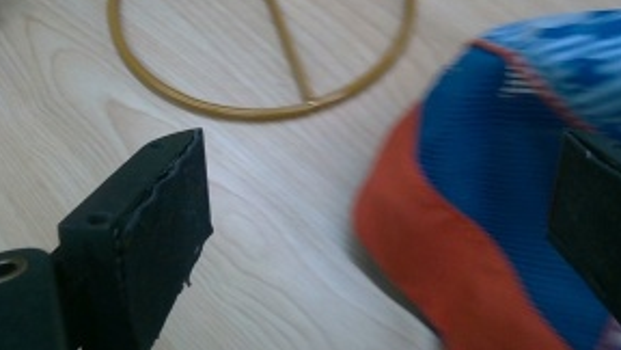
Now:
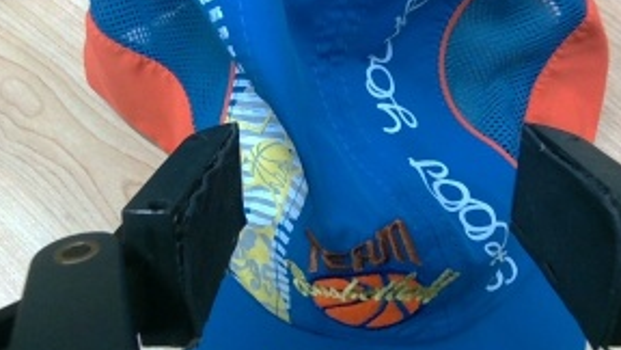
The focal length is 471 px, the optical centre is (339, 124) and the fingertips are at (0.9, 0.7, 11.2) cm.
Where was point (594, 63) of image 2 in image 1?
out of view
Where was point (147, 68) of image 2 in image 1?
[459, 227]
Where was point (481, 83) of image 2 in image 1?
out of view
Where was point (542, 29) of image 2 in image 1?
out of view
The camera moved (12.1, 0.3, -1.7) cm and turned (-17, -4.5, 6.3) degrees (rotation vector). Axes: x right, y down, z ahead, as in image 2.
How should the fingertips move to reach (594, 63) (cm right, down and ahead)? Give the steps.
Match in image 1: out of view, so can't triangulate
Estimated depth ≈ 17.7 cm
Right of the camera = (x - centre x) × depth / focal length = (594 - 339) × 17.7 / 471 = 9.6 cm
Down from the camera = (y - centre y) × depth / focal length = (63 - 124) × 17.7 / 471 = -2.3 cm
From the fingertips = (right, down, depth) - fingertips = (9.6, -2.3, 17.7) - (0.9, 0.7, 11.2) = (8.7, -3.0, 6.5) cm
If I closed now, would that point be between the fingertips? no
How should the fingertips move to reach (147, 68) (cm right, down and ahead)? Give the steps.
Match in image 1: (459, 227)
Lens distortion: small
Without the rotation = (459, 227) rotated by (17, 4.5, -6.3) degrees = (500, 71)
Disparity in x = 500 - 147 = 353 px
Pixels from centre = 500 - 339 = 161 px
Depth = (focal length × move right - pixels from centre × move ahead) / disparity = (471 × 12.1 - 161 × (-1.7)) / 353 = (5699.1 - (-273.7)) / 353 = 5972.8 / 353 = 16.9 cm
Right of the camera = (x - centre x) × depth / focal length = (147 - 339) × 16.9 / 471 = -6.9 cm
Down from the camera = (y - centre y) × depth / focal length = (68 - 124) × 16.9 / 471 = -2.0 cm
From the fingertips = (right, down, depth) - fingertips = (-6.9, -2.0, 16.9) - (0.9, 0.7, 11.2) = (-7.8, -2.7, 5.7) cm
If I closed now, would that point be between the fingertips? no
